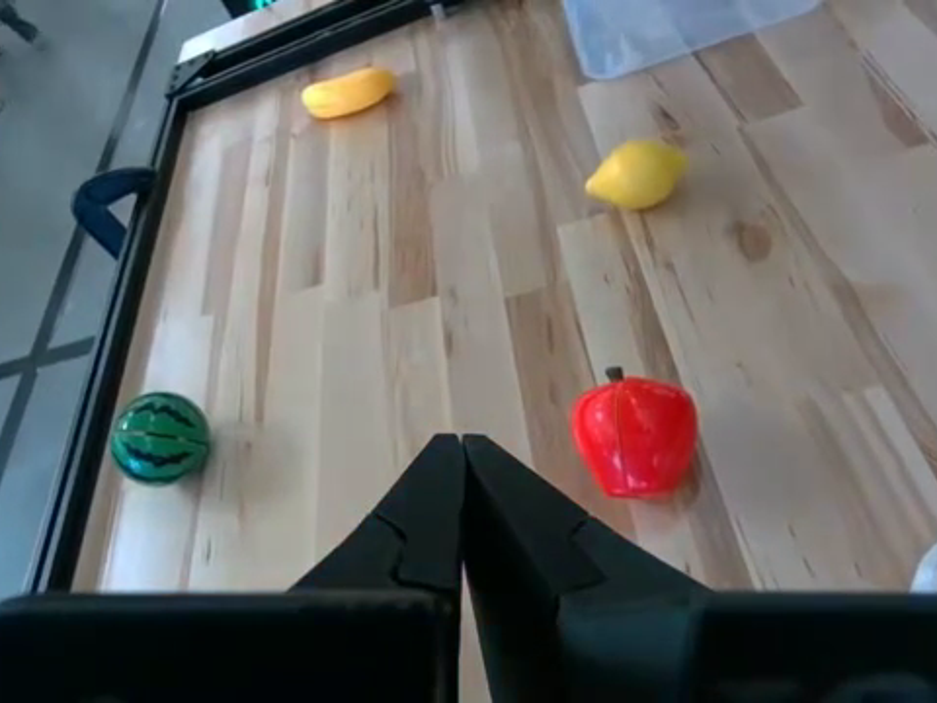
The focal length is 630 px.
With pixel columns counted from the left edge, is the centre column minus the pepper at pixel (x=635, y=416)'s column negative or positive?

negative

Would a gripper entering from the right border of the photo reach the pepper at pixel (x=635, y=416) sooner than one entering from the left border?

yes

